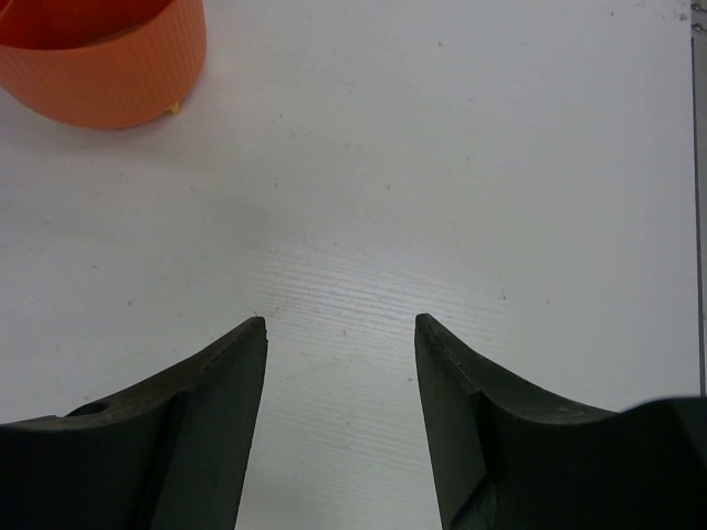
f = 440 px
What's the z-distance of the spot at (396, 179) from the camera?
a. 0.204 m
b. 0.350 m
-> b
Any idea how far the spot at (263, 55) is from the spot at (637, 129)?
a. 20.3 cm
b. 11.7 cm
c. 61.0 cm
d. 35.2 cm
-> d
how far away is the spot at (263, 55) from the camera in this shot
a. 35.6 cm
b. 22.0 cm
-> a
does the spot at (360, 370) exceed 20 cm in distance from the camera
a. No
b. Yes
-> b
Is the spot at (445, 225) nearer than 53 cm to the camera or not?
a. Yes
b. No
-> a
